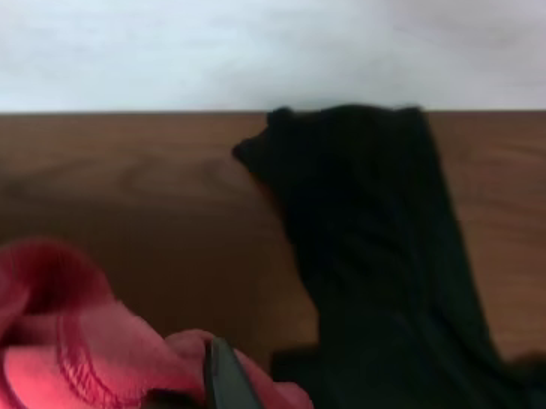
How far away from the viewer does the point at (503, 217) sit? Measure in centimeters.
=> 52.7 cm
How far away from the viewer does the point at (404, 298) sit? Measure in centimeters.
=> 47.2 cm
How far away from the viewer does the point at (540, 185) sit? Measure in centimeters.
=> 54.2 cm
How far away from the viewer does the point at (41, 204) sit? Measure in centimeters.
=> 52.8 cm
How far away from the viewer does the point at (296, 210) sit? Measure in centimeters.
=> 51.5 cm
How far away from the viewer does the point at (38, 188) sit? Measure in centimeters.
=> 53.5 cm
